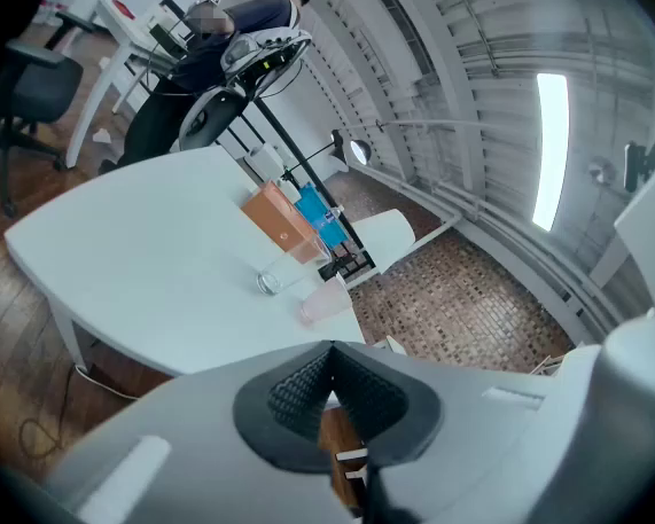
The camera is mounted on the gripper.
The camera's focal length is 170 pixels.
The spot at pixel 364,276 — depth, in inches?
107.1 inches
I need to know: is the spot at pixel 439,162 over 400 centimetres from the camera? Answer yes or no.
No
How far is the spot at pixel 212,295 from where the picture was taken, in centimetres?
20.3 centimetres
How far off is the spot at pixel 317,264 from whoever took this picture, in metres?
0.296 metres
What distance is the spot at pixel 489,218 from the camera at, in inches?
70.3 inches
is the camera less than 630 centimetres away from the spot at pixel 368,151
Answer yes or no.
Yes
